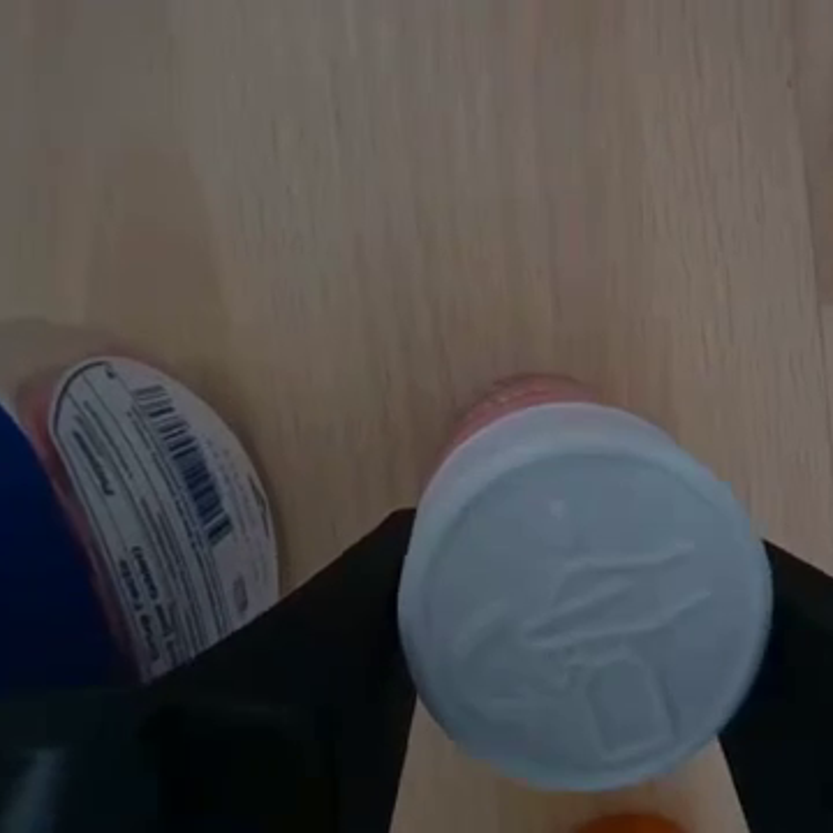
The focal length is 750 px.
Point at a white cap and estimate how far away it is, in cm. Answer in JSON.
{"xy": [586, 593], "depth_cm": 7.4}
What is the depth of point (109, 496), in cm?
8.6
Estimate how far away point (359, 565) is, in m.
0.086
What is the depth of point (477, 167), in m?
0.140
